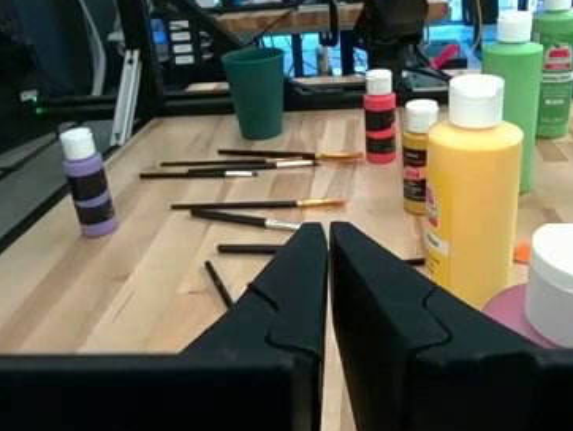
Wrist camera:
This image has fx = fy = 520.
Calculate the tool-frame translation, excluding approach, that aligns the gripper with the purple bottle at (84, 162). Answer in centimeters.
left: 19.2 and down: 10.4
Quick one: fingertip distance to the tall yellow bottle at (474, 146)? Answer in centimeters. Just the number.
17.3
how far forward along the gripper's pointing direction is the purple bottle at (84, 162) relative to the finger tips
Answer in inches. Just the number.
13.1
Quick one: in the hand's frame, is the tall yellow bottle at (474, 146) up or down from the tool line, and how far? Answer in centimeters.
down: 2.7
